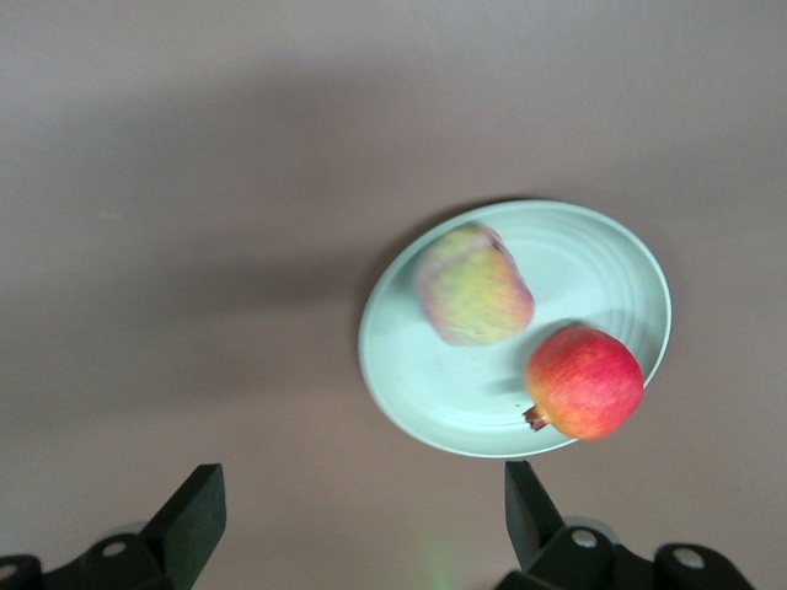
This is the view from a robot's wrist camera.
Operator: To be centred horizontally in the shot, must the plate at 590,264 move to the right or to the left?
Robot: left
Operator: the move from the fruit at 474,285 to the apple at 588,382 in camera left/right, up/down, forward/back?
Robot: right 0.083 metres; down 0.063 metres; forward 0.046 metres
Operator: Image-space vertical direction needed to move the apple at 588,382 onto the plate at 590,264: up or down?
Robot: up
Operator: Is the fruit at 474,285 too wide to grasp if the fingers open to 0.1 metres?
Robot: nope
